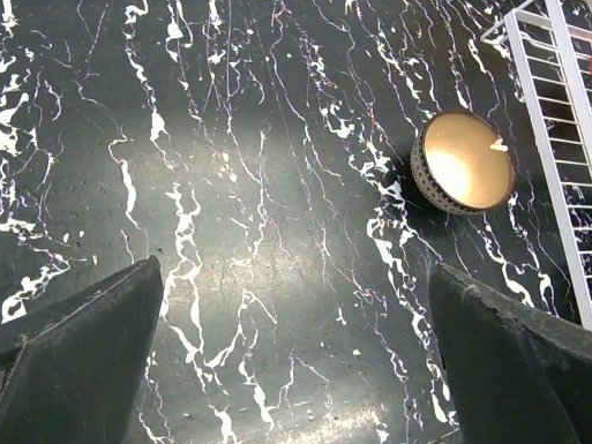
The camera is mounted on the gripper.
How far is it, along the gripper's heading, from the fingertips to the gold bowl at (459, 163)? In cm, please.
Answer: 28.0
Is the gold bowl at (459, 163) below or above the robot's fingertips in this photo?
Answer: above
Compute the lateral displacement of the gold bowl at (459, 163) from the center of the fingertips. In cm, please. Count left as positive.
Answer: -17.6
